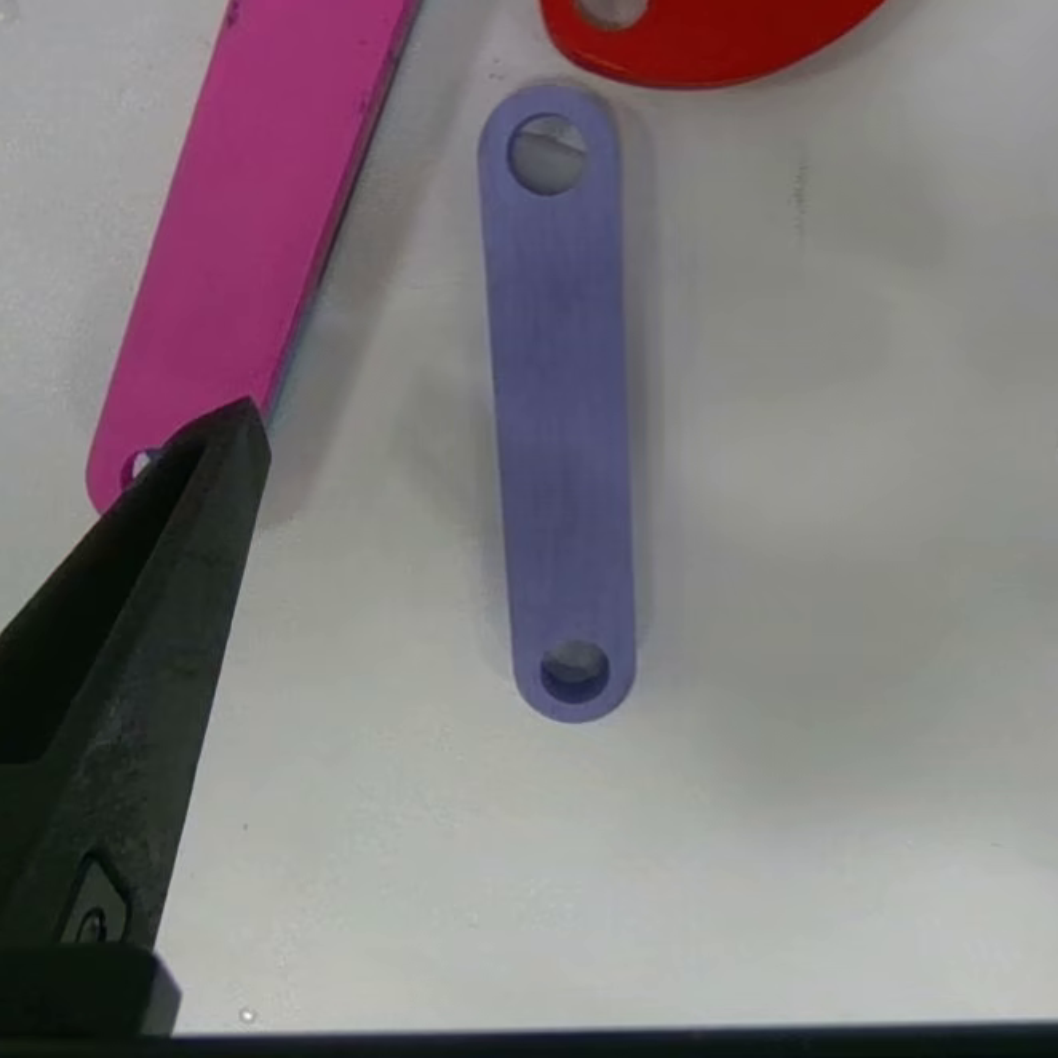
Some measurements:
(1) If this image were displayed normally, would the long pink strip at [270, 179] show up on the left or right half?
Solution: left
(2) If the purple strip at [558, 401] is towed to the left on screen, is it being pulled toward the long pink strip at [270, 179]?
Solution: yes
